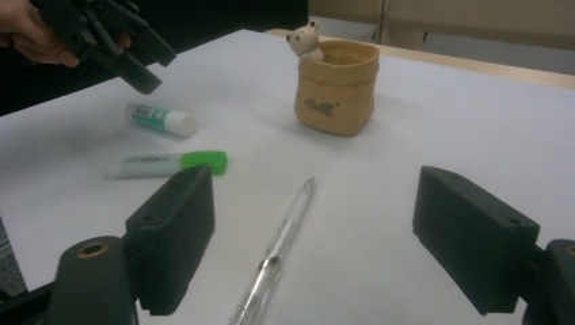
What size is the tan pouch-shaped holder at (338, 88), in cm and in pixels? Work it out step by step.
Physical size ≈ 10.0 cm
Opposite edges: (330, 133), (342, 40)
Size in pixels = √((342 − 330)² + (133 − 40)²) = 94 px
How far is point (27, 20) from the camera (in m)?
0.26
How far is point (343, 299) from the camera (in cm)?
17.8
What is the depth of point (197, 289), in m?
0.19
